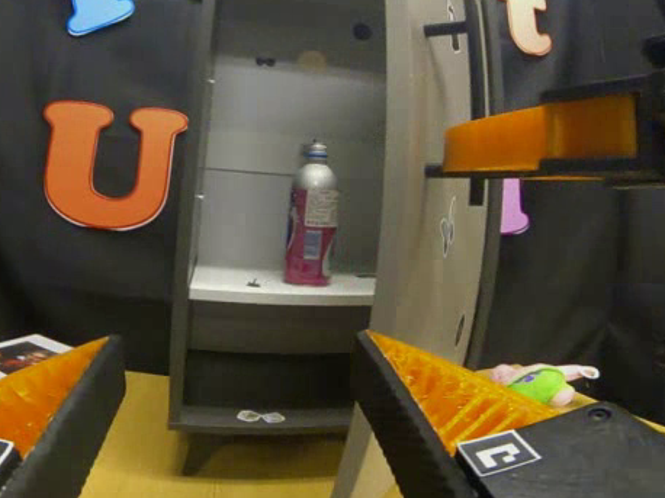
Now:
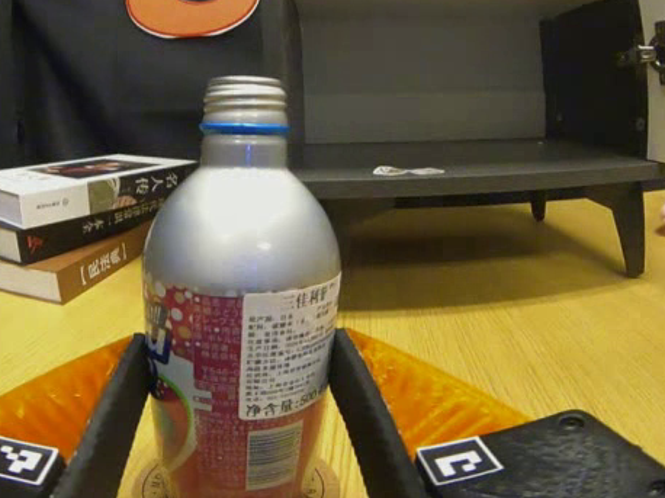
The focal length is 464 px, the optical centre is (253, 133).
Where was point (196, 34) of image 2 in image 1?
[105, 226]
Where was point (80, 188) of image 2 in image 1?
hidden
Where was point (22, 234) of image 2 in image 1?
out of view
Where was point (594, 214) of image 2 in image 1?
hidden
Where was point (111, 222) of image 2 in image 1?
hidden
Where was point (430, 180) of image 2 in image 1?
[272, 435]
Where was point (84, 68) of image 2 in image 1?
[1, 234]
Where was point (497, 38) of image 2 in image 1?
hidden
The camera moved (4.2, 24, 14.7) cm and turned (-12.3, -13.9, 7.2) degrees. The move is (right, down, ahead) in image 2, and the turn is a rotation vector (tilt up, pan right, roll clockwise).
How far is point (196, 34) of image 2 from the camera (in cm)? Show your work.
Match in image 1: (105, 226)
Lens distortion: too large to triangulate
Depth by eye: about 83.3 cm
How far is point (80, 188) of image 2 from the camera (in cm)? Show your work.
Match in image 1: hidden, so can't triangulate
Depth by eye: about 43.7 cm
